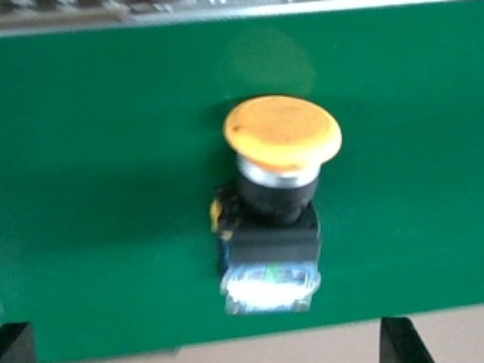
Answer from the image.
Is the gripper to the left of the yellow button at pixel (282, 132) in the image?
Yep.
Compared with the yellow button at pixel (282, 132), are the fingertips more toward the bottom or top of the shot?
Bottom.
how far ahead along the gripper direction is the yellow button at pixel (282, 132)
0.042 metres.
